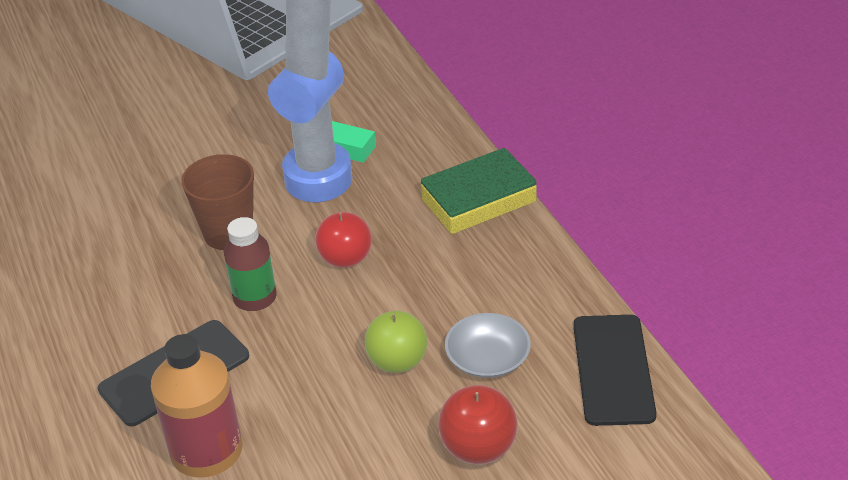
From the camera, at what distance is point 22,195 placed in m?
1.56

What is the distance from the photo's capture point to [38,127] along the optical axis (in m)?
1.66

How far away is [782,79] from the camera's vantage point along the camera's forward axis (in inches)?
107.54

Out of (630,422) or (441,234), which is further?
(441,234)

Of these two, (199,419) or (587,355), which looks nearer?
(199,419)

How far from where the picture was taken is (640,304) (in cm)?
227.1

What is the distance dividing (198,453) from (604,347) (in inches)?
16.29

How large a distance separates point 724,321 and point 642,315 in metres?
0.14

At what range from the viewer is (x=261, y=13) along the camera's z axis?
5.942 ft

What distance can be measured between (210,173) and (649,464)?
0.58 m

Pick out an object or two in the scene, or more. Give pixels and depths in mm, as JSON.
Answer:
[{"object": "phone", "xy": [613, 370], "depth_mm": 1310}, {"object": "sponge", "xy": [478, 190], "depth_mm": 1487}]

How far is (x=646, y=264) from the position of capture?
2344mm

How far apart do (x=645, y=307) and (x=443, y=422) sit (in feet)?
3.64

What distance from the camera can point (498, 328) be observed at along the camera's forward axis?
53.42 inches

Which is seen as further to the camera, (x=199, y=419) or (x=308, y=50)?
(x=308, y=50)

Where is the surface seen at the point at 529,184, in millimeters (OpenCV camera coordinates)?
(118, -62, 1492)

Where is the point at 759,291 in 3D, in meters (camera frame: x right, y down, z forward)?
(0.576, 0.088, 2.282)

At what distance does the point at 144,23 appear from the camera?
1.82m
